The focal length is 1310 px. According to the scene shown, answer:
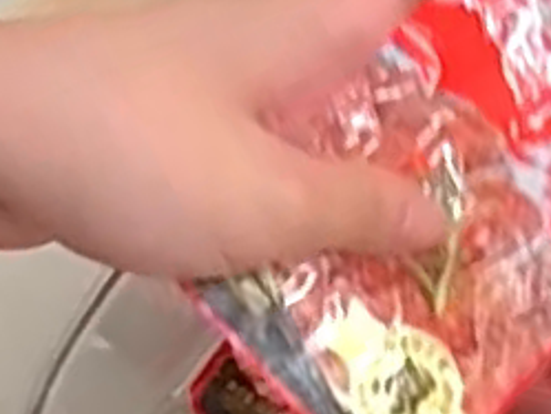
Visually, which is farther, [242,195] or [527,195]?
[527,195]

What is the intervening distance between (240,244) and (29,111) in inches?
1.81

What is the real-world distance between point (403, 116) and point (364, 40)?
42mm

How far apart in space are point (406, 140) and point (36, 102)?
93mm

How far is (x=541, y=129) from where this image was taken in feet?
0.960

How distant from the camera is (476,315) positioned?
29.3 centimetres

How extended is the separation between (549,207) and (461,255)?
2.3 centimetres

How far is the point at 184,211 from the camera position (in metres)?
0.237

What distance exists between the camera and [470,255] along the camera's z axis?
0.961ft

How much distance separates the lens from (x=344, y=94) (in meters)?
0.286

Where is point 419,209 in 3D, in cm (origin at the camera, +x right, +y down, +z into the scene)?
(3.1, 0.1, 28.0)

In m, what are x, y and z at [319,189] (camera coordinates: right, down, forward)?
(0.009, -0.003, 0.254)

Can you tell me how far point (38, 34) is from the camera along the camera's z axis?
0.243 meters

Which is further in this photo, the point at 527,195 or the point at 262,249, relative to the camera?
the point at 527,195

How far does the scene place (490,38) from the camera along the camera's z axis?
29.5cm

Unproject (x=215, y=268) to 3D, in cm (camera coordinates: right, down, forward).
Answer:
(-1.1, 1.2, 25.1)

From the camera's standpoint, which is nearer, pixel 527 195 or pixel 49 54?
pixel 49 54

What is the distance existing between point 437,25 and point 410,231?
0.049 m

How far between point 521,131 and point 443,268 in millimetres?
35

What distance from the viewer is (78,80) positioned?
0.235 meters

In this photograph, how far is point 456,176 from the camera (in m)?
0.291
